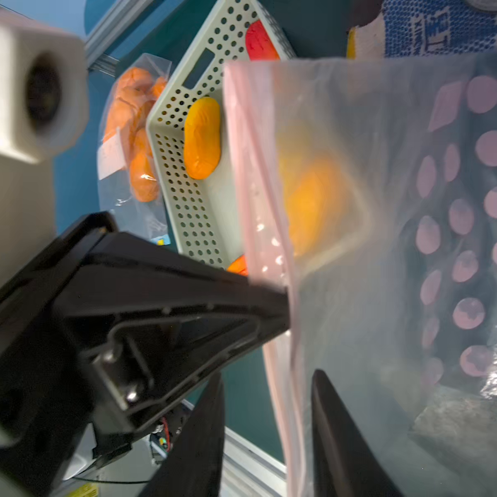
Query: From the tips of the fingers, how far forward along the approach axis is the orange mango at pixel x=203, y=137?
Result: around 394 millimetres
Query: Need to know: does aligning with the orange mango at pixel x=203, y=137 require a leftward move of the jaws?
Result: yes
